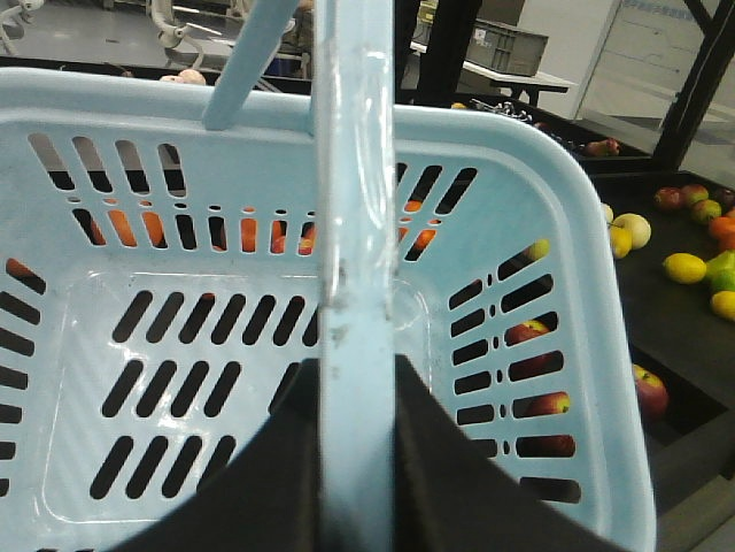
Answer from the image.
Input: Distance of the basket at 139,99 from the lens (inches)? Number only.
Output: 8.5
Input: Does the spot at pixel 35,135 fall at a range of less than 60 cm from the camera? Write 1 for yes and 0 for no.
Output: 1
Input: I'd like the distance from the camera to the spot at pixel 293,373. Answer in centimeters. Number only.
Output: 33.2
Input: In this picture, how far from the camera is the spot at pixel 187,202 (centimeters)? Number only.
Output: 27.4
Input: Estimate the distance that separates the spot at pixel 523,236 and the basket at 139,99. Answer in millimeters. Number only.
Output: 172
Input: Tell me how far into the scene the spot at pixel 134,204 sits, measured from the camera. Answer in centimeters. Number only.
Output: 27.5
